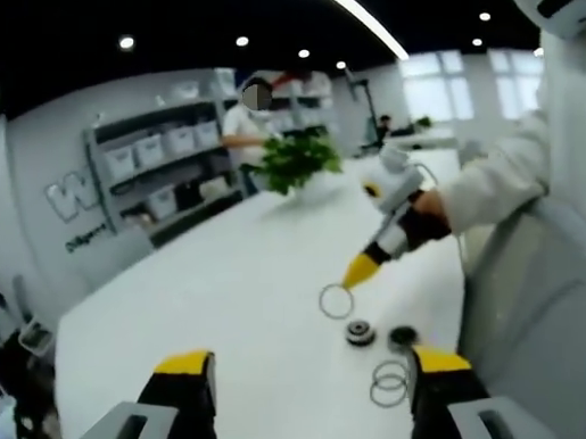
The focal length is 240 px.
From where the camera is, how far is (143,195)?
2.36 meters

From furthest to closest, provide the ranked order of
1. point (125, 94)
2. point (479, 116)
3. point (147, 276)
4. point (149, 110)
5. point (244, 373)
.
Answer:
point (479, 116) > point (125, 94) > point (149, 110) > point (147, 276) > point (244, 373)

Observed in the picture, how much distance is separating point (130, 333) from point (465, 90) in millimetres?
5609

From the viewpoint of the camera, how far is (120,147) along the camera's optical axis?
2.06m

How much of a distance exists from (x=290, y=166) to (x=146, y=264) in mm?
736

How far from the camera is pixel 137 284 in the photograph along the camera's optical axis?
2.327 feet

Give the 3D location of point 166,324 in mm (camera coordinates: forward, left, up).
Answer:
(451, 287, -228)

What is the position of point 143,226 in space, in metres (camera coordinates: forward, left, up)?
(1.947, 1.388, -0.040)

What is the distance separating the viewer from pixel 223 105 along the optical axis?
2601 mm

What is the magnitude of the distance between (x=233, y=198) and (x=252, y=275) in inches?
107.68

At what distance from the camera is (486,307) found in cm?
25.0

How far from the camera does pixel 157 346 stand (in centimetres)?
38.4

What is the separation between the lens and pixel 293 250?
2.094 feet

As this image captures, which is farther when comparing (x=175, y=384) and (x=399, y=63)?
(x=399, y=63)

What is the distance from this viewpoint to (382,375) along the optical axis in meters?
0.23

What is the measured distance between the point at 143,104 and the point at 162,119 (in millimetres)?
524

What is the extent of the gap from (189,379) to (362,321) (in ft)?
0.94

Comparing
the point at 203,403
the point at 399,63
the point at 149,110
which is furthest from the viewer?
the point at 399,63

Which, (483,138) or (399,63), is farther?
(399,63)

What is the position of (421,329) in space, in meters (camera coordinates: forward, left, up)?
(0.280, -0.181, -0.152)

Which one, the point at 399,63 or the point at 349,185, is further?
the point at 399,63

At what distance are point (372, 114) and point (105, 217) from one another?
9.329ft

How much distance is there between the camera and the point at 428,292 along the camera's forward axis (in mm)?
342
